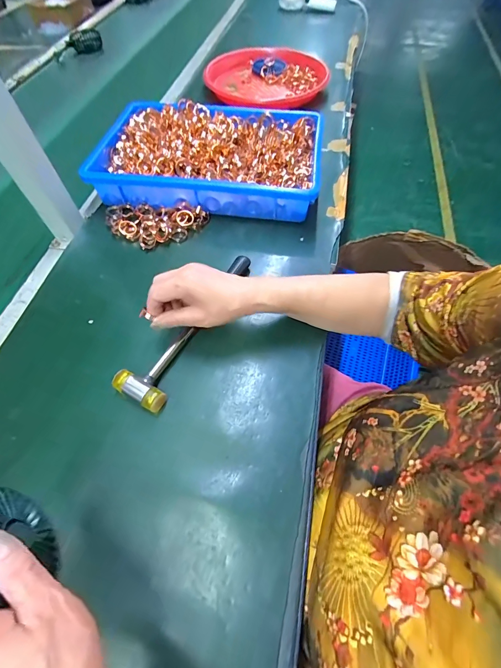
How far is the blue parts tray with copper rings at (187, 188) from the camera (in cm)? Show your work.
Edge pixels: (79, 168), (320, 188)
True size ≈ 42.1 cm
Apparent size = √((320 - 79)² + (188 - 168)²) = 242 px
Focal length ≈ 310 px
Depth = focal length · true size / apparent size = 310 · 42.1 / 242 = 53.9 cm
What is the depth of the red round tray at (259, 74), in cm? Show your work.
Edge pixels: (202, 76), (329, 80)
True size ≈ 30.9 cm
Apparent size = √((329 - 202)² + (80 - 76)²) = 127 px
Depth = focal length · true size / apparent size = 310 · 30.9 / 127 = 75.4 cm
